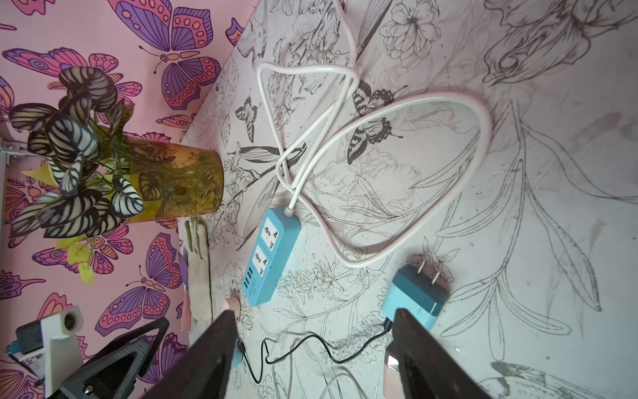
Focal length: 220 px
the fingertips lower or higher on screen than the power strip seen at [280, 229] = lower
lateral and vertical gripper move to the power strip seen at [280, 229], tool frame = 1.9 inches to the left, then 3.5 inches down
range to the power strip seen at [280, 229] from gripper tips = 8.6 inches
